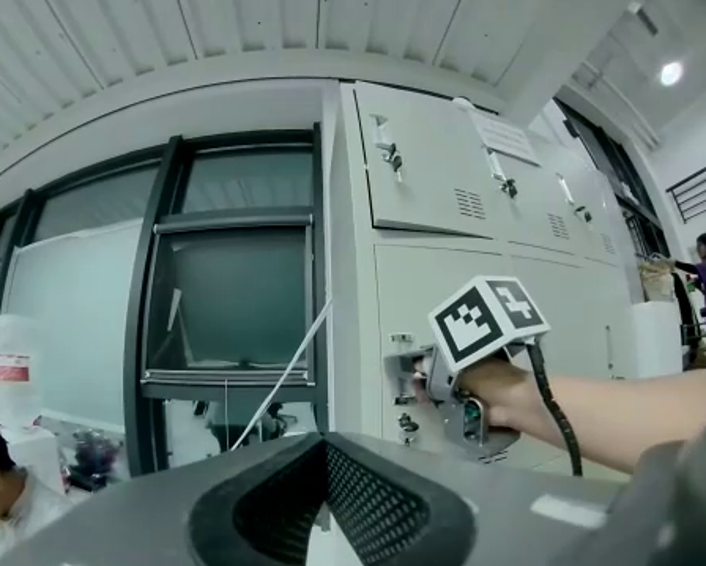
depth of the spot at pixel column 136, row 388
Tell me briefly.
Close to 76.3cm.
Find a locker door and give the pixel.
column 434, row 276
When you look at this photo, can you tell me which of the two, the spot at pixel column 243, row 111 or the spot at pixel column 256, row 382, is positioned farther away from the camera that took it? Answer in a sentence.
The farther one is the spot at pixel column 243, row 111.
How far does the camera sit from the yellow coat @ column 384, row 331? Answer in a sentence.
No yellow coat in view, so I can't say.
